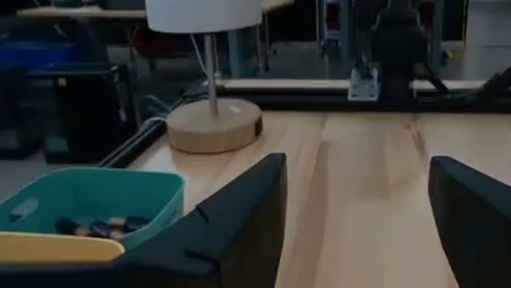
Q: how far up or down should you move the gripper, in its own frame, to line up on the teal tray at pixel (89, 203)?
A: 19.6cm down
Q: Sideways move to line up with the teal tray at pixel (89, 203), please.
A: 24.5cm left
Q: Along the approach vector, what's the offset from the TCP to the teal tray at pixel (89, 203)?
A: approximately 27.8cm
